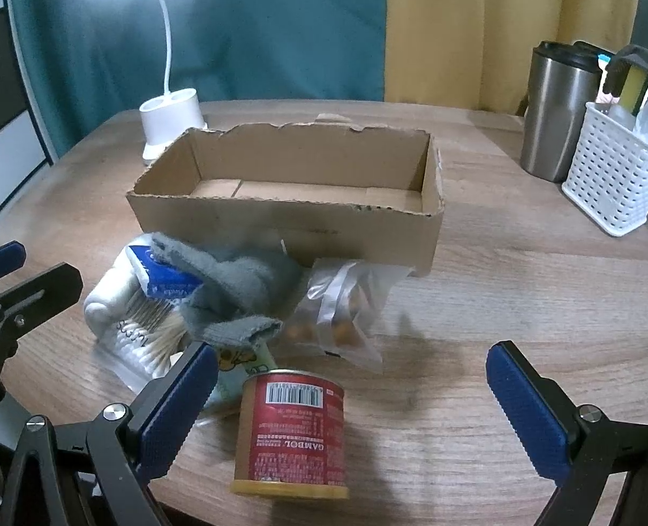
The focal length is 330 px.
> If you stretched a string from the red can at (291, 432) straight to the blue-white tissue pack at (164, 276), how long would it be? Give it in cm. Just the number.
13.3
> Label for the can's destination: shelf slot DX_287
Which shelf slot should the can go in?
Slot DX_287
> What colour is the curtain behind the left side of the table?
The curtain on the left is teal blue.
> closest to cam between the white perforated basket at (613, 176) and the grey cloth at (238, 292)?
grey cloth
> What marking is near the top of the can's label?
There is a barcode of dark lines on a white patch.
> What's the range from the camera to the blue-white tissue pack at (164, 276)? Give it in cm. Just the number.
20.2
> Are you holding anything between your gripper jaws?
No, nothing is held between the gripper jaws.
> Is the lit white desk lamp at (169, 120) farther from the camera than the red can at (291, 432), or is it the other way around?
lit white desk lamp
